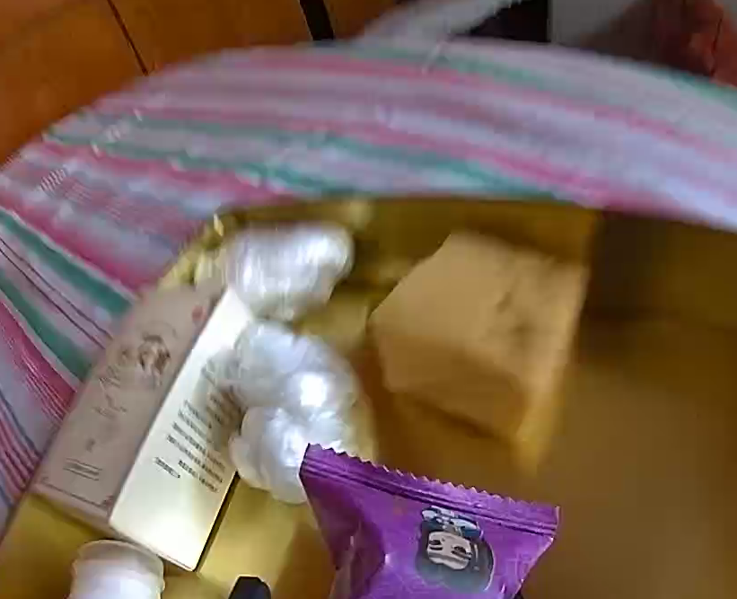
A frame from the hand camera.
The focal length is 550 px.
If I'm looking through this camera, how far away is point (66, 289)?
About 364 mm
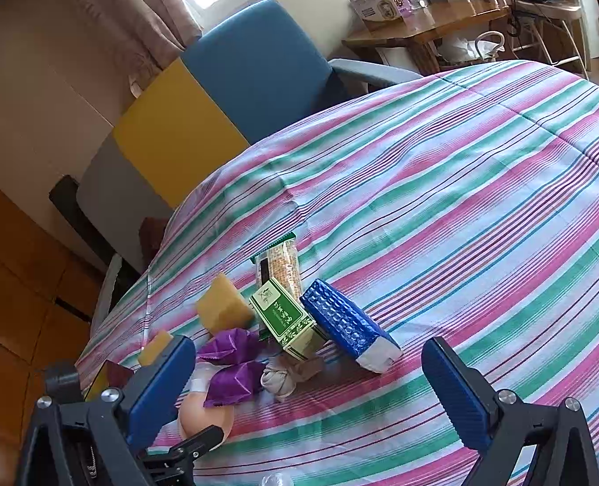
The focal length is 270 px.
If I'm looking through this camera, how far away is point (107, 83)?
About 810 mm
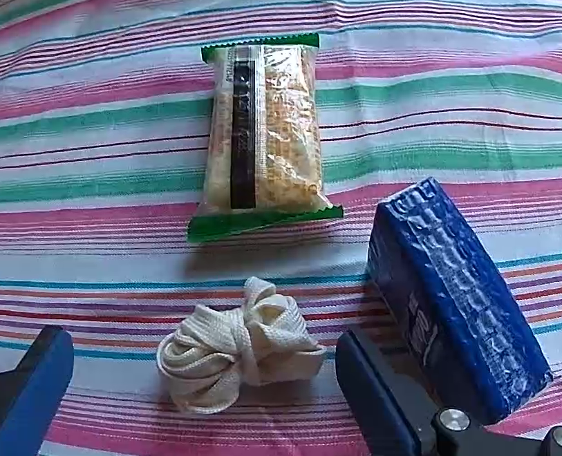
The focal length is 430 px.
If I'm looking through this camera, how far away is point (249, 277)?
About 170 mm
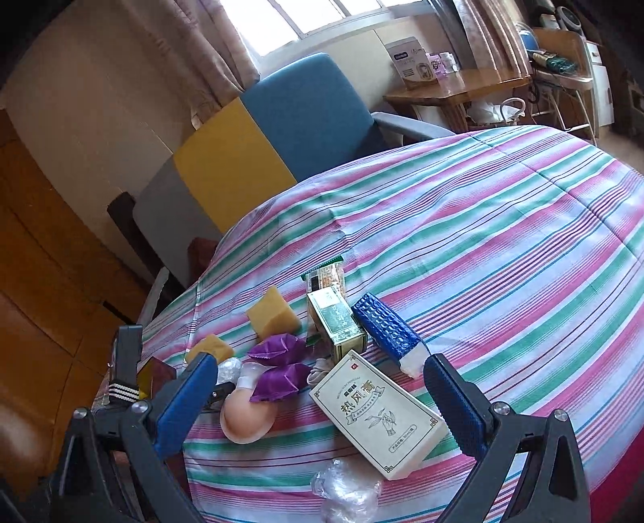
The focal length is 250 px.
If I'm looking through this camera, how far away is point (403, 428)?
About 131 mm
